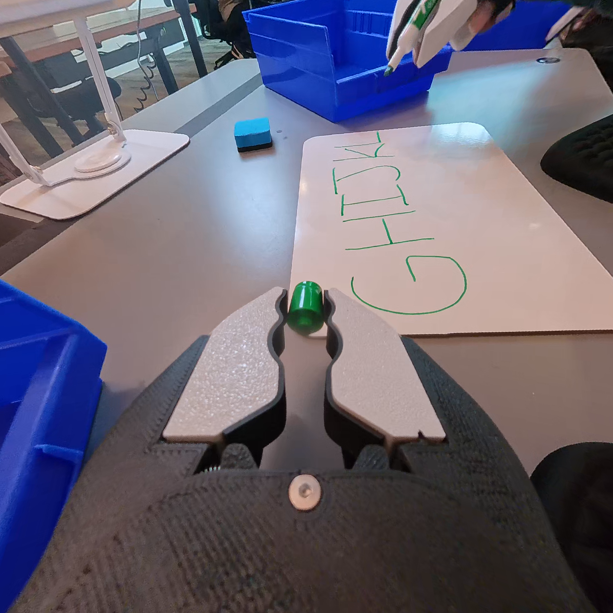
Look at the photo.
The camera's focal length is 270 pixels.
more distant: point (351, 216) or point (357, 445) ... Point (351, 216).
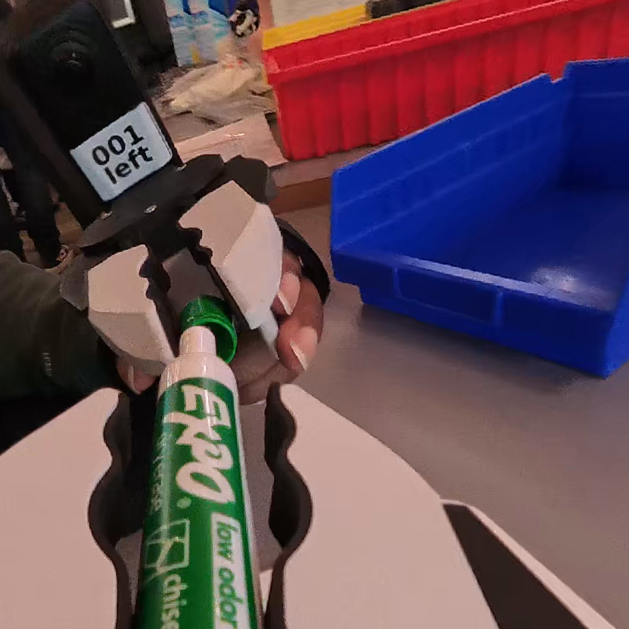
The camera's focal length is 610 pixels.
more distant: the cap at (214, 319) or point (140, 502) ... Point (140, 502).
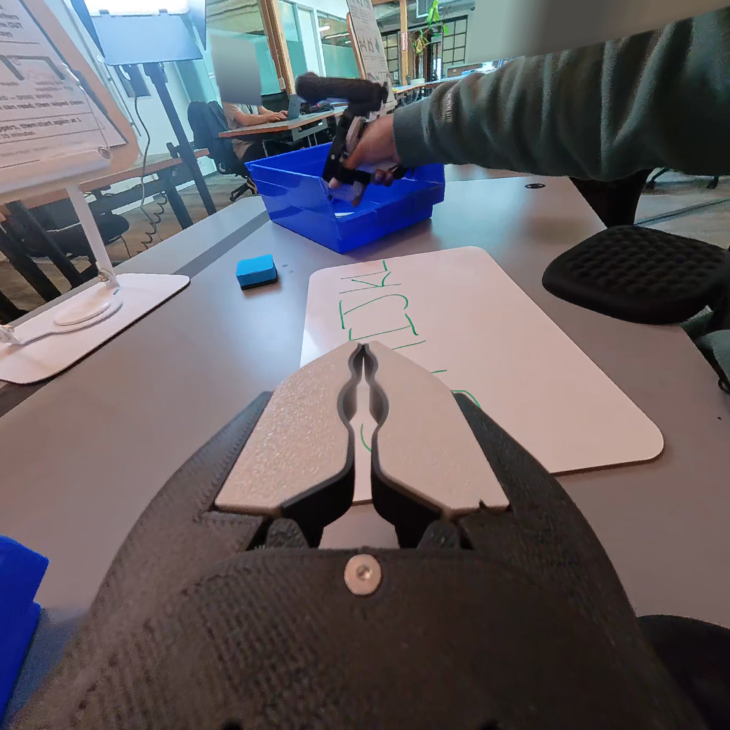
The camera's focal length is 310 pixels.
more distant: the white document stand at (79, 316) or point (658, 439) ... The white document stand at (79, 316).
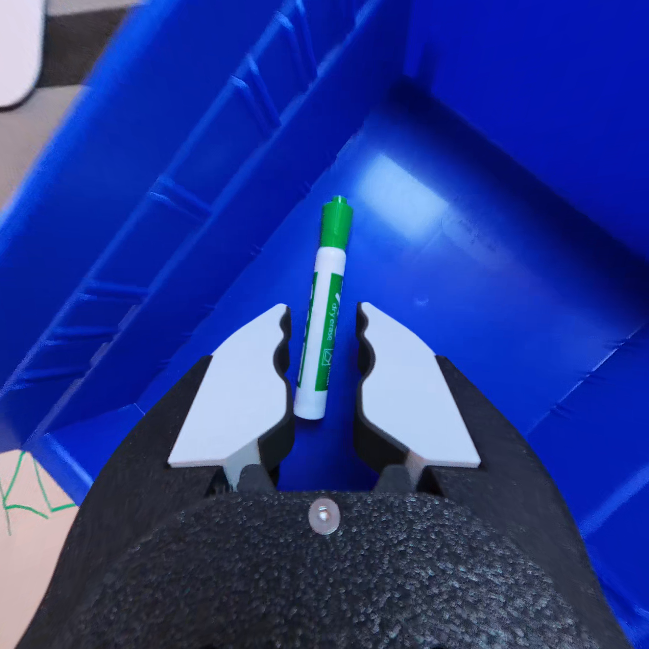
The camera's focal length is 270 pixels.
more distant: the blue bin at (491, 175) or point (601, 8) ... The blue bin at (491, 175).
